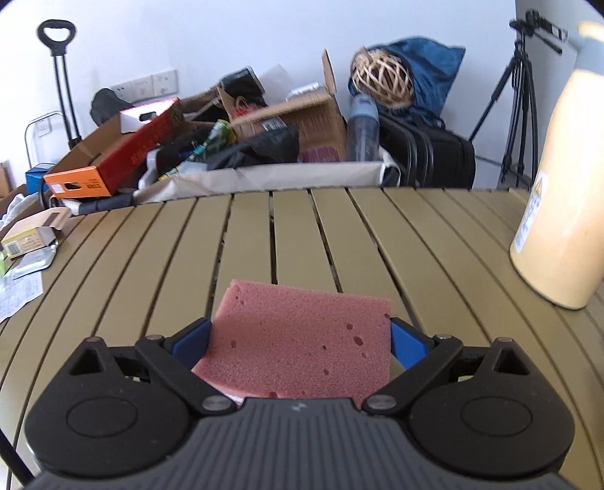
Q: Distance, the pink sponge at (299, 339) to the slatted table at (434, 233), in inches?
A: Somewhere around 10.6 inches.
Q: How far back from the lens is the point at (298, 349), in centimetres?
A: 12.4 centimetres, roughly.
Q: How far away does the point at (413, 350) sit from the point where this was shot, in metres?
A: Close to 0.108 metres.
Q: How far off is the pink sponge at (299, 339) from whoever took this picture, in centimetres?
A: It's roughly 12.8 centimetres from the lens.
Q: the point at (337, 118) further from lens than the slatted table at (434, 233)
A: Yes
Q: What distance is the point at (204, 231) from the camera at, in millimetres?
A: Roughly 344 millimetres from the viewpoint.
